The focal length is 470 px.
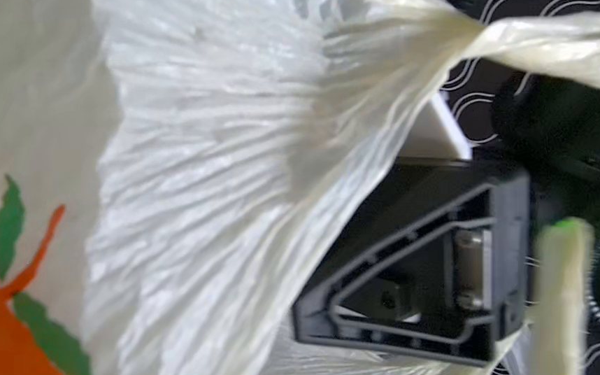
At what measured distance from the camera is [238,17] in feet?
0.28

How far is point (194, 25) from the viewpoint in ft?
0.26

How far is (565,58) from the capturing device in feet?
0.47

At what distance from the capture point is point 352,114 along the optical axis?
0.310 feet

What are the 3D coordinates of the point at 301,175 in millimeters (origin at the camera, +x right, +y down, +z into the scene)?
(-1, -2, 83)

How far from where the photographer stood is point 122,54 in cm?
6.8

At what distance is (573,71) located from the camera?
0.496 feet

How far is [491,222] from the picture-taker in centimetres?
13.7

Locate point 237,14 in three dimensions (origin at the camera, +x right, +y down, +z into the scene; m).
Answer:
(-0.012, -0.029, 0.084)

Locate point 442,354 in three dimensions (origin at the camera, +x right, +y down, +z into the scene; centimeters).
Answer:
(4.2, 4.9, 15.9)

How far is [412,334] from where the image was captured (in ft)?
0.49

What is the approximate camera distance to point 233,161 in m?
0.08
